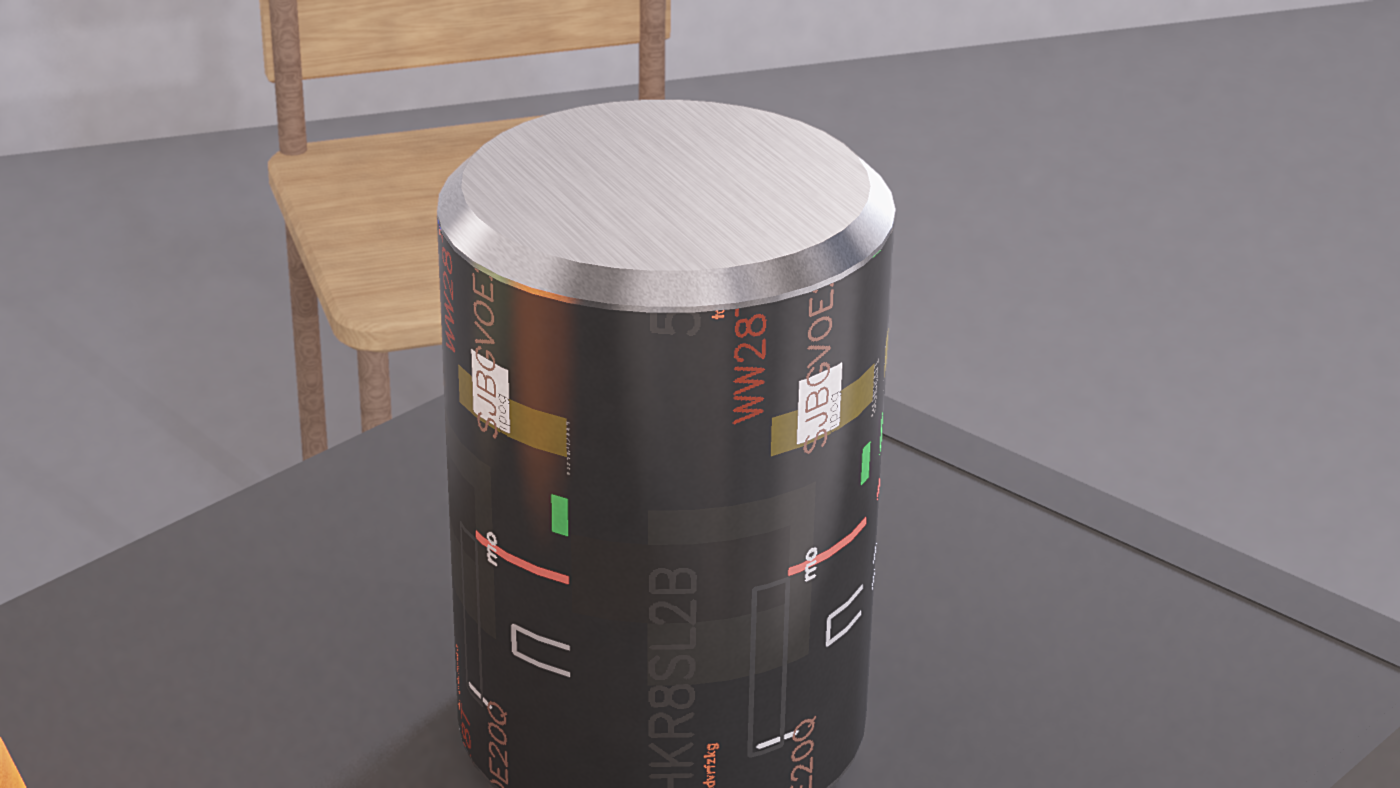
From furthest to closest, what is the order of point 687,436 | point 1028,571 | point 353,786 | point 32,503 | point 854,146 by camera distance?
1. point 854,146
2. point 32,503
3. point 1028,571
4. point 353,786
5. point 687,436

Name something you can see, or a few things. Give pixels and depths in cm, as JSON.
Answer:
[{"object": "can", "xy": [663, 446], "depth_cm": 38.8}]

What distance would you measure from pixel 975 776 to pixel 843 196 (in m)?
0.114

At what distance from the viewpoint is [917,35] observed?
4.028m

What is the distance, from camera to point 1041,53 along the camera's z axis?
4044 mm

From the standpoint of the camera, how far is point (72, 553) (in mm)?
2733

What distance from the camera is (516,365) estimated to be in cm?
39.0

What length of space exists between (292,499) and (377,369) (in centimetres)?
173.2

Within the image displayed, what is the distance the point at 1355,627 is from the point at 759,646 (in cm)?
14.3

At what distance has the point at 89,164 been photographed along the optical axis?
3.620 meters

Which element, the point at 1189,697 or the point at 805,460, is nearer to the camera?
the point at 805,460

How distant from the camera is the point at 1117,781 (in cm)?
44.9

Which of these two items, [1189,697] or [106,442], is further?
[106,442]

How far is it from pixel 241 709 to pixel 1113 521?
18.3cm

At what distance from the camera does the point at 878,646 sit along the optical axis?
0.484m

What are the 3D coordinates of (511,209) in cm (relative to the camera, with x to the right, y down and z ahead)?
(-3.0, -2.9, 39.6)

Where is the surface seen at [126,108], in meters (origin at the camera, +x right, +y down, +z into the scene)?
(-0.836, -0.416, 3.668)

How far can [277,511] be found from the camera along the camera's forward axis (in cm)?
52.3
